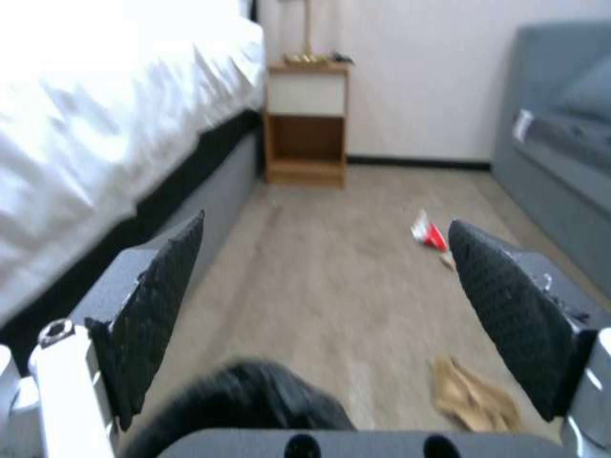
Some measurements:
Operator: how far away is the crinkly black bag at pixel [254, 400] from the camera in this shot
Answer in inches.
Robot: 13.2 inches
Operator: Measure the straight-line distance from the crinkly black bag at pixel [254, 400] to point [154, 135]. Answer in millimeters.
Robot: 493 millimeters
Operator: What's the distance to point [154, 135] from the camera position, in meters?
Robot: 0.644 meters
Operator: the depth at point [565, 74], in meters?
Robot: 1.428 meters
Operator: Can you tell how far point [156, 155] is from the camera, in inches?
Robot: 25.8 inches
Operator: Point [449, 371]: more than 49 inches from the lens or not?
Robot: No
